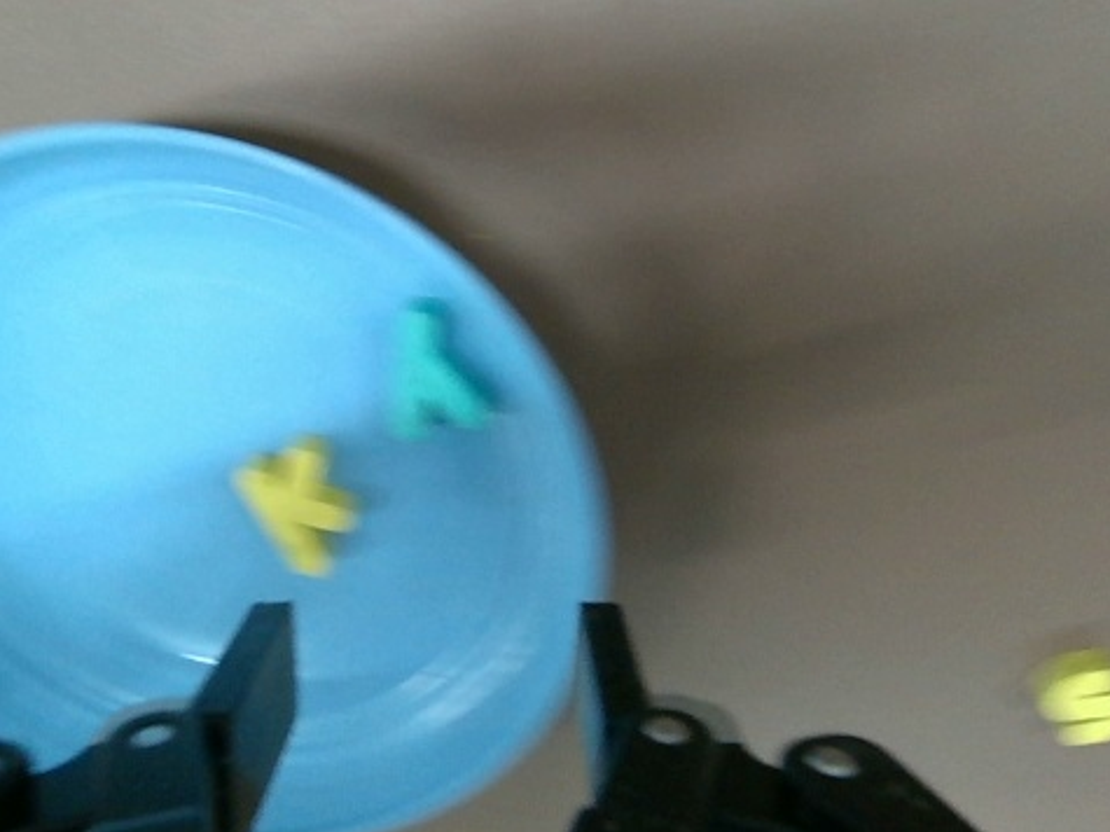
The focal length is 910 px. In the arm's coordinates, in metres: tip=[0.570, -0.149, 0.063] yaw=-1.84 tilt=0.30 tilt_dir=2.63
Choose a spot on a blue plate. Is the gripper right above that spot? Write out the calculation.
Blue plate: pixel (33, 354)
Spot straight below the gripper: (465, 474)
Error right in the image: about -0.105 m
Error up in the image: about 0.029 m
Image right, in the arm's axes = (cos(yaw), sin(yaw)) = (cos(-1.84), sin(-1.84)) = (-0.266, -0.964)
Image up, in the arm's axes = (-sin(yaw), cos(yaw)) = (0.964, -0.266)
Move = error right * image right + error up * image up = -0.105 * (-0.266, -0.964) + 0.029 * (0.964, -0.266) = (0.056, 0.094) m
Goal = tip + move = (0.570, -0.149) + (0.056, 0.094) = (0.626, -0.055) m
Distance to move = sqrt(0.056^2 + 0.094^2) = 0.109 m
Lined up (within 0.02 m)? 0.109 >= 0.02, so no
